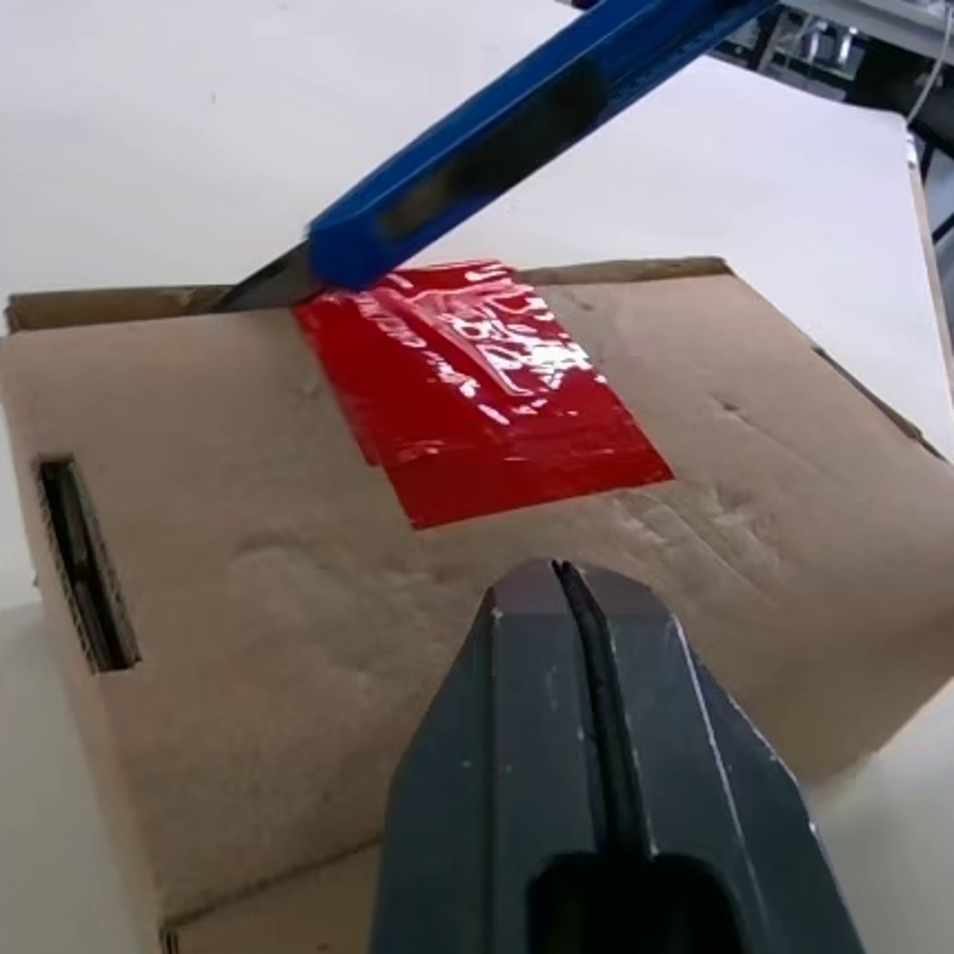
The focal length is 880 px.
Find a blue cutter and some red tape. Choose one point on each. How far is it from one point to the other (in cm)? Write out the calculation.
Blue cutter: at (625, 45), depth ≈ 11.7 cm
Red tape: at (468, 394), depth ≈ 13.5 cm
Offset across the image ≈ 5.0 cm
Depth offset = 13.5 - 11.7 = 1.8 cm
Total distance = sqrt(offset across the image^2 + depth offset^2) = sqrt(5.0^2 + 1.8^2) = 5.3 cm
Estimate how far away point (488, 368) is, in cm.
14.1
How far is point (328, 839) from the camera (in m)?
0.081
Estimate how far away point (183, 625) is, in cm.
9.6
